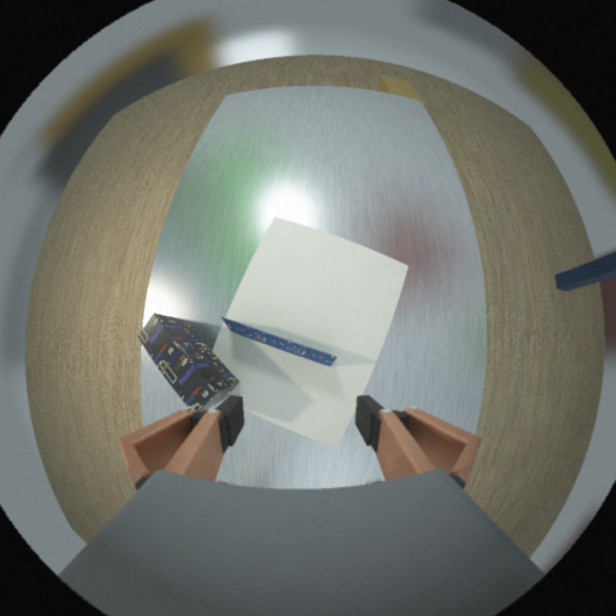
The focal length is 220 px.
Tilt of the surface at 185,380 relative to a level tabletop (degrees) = 0
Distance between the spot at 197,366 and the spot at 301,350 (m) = 0.136
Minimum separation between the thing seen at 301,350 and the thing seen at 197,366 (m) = 0.045
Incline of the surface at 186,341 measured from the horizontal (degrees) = 90
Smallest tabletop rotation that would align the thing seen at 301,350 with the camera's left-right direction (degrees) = 19
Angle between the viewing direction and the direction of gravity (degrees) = 10
